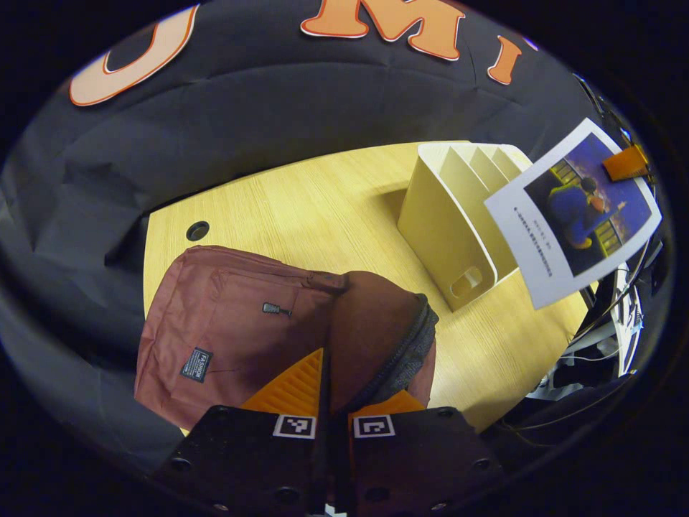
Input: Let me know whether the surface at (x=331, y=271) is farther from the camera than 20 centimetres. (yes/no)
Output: yes
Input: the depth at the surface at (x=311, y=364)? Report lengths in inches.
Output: 4.6
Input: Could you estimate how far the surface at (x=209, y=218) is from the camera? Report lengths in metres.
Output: 0.441
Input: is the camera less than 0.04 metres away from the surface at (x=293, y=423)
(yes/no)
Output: no
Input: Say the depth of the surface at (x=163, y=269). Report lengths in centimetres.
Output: 36.2
